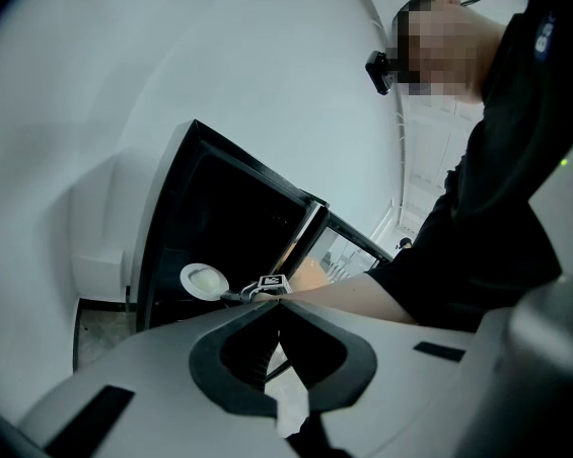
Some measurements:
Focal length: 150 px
- the depth at the spot at 302,163?
- About 1015 mm.
- the depth at the spot at 384,149?
- About 1669 mm.
- the depth at the spot at 337,196?
- About 1498 mm.
